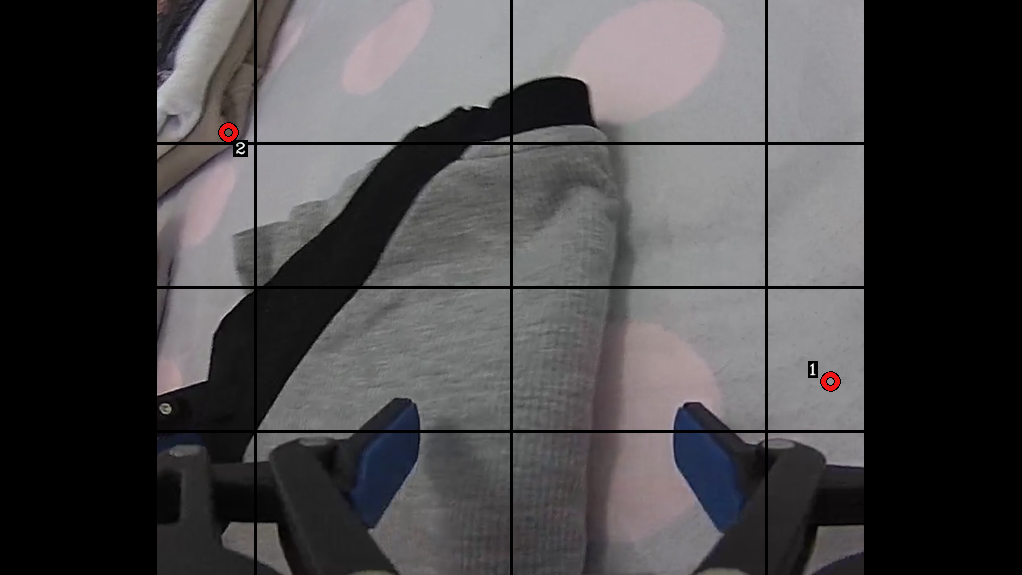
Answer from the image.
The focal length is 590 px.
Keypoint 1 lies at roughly 14.7 cm from the camera.
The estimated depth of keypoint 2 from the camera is 40.6 cm.
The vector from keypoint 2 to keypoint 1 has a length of 42.2 cm.
